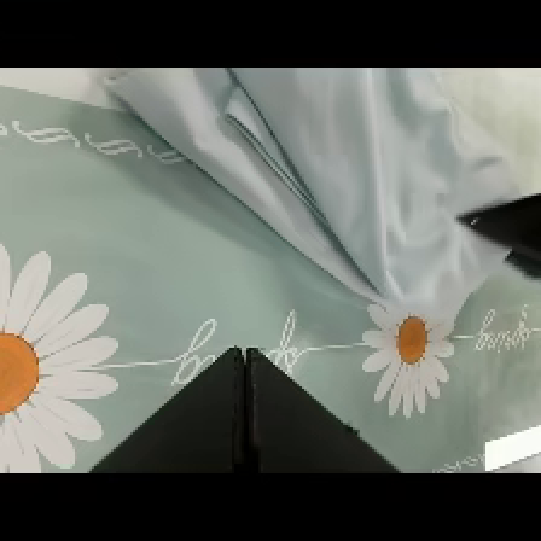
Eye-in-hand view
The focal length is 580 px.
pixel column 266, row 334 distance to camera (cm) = 37
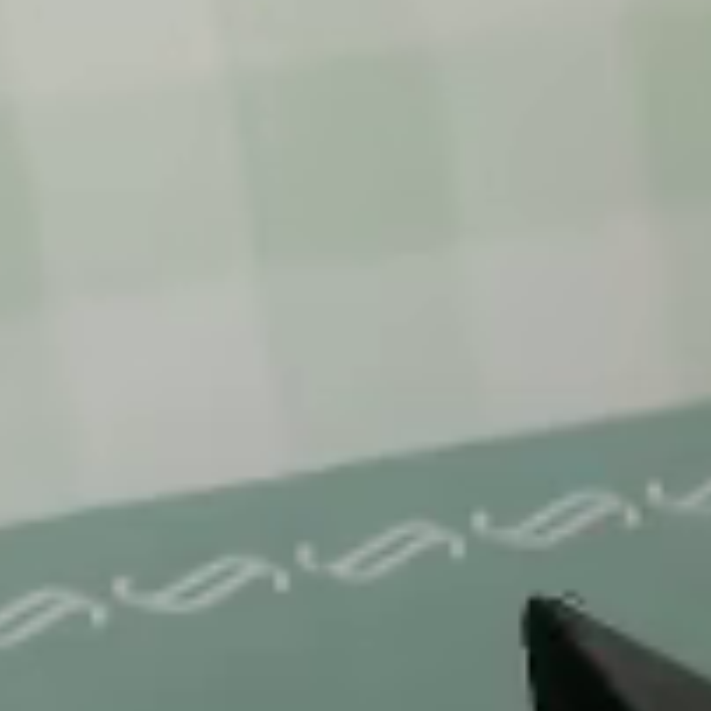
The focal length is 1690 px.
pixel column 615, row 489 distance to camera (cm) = 33
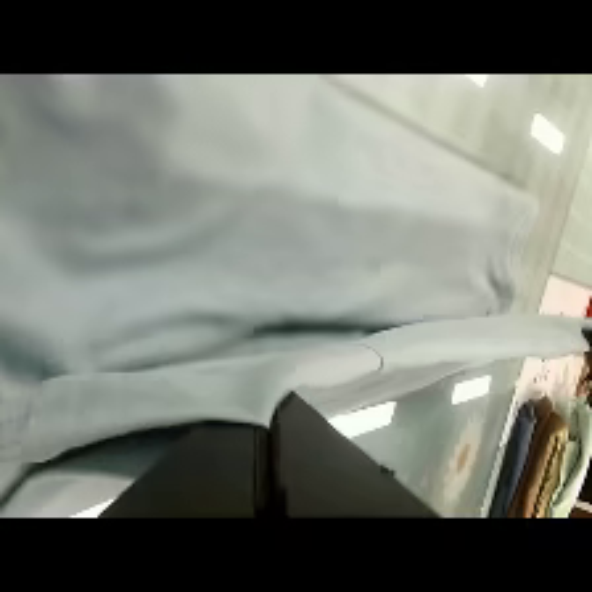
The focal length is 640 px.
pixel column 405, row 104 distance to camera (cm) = 42
